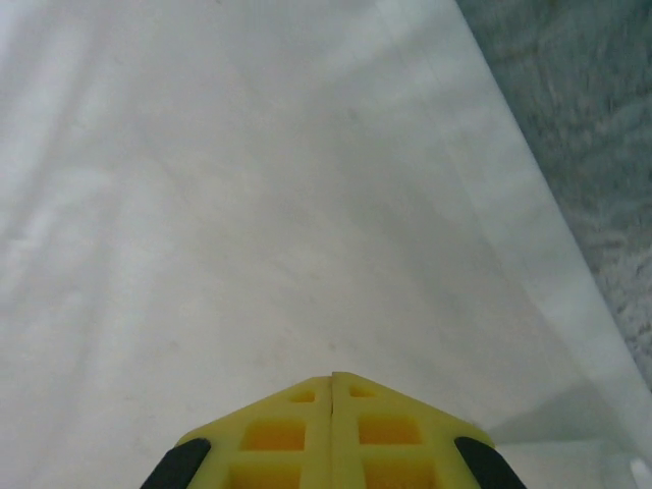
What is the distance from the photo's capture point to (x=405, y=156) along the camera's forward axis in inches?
5.14

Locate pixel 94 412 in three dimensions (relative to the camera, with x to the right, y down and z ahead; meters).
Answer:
(-0.116, 0.083, 0.196)

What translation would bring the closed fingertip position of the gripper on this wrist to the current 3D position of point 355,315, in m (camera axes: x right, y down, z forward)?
(0.009, -0.011, 0.047)

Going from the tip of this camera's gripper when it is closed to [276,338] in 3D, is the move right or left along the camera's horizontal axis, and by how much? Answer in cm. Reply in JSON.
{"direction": "left", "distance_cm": 2.1}

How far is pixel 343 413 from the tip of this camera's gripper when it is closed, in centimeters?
2.2

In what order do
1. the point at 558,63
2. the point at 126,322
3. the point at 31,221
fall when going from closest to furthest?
the point at 558,63 → the point at 126,322 → the point at 31,221

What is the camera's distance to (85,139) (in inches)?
7.41

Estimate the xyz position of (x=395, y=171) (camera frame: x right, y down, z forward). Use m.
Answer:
(0.023, -0.024, 0.132)

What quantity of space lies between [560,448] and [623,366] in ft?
0.101

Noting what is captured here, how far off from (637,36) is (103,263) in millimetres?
216

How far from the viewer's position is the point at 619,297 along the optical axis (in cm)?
11.0

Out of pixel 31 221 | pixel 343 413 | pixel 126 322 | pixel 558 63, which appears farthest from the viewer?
pixel 31 221

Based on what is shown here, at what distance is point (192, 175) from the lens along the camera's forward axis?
165mm

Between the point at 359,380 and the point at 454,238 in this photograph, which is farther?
the point at 454,238

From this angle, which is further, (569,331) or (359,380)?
(569,331)

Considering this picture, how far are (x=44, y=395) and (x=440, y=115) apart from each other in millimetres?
238

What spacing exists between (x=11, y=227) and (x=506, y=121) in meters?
0.246

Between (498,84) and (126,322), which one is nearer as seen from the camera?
(498,84)

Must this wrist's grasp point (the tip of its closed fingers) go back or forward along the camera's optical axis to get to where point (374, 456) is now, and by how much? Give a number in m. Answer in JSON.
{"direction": "back", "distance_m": 0.034}

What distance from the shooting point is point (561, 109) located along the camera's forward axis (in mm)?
113

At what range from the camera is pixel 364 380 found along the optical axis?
0.087m

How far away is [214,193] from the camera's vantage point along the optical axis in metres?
0.161

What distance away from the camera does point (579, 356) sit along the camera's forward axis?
0.114 m

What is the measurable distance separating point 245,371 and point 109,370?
0.258 ft

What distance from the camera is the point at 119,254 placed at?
0.602ft

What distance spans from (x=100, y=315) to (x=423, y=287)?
0.154 m

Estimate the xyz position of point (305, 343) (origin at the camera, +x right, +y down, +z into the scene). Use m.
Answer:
(-0.008, 0.037, 0.148)
